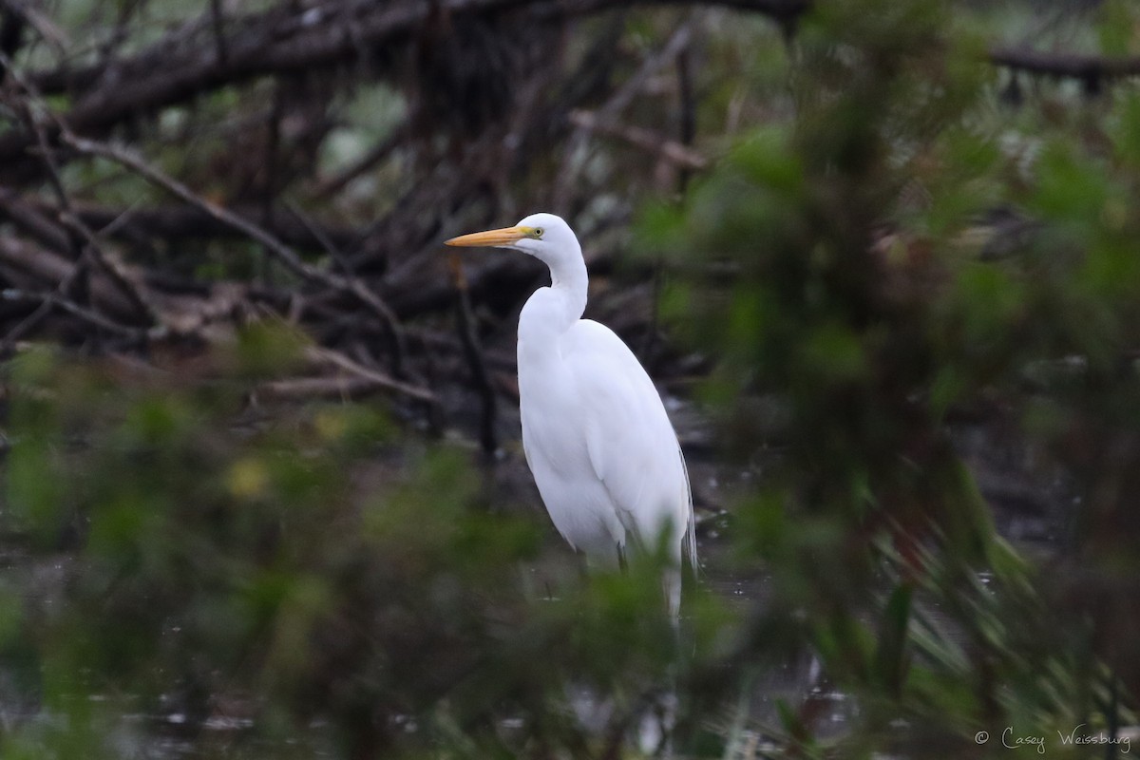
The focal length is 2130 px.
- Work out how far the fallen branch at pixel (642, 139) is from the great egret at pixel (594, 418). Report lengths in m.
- 1.51 metres
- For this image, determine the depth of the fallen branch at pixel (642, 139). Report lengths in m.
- 4.09 metres
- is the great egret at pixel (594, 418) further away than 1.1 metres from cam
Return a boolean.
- true
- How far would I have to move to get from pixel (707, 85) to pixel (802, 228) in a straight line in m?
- 3.18 metres
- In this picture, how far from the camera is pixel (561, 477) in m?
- 2.72 metres
